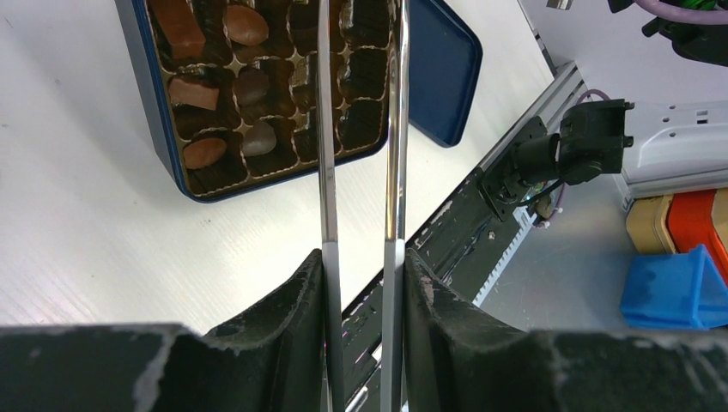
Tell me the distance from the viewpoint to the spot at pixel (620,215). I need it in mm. Depth: 726 millimeters.
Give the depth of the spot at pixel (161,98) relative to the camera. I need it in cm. It's 20.4 centimeters away.
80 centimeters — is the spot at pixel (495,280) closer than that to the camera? Yes
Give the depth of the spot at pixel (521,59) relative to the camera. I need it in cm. Roughly 60.1 centimeters.
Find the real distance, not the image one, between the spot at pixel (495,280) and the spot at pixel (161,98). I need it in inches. Around 16.9 inches, point to point.
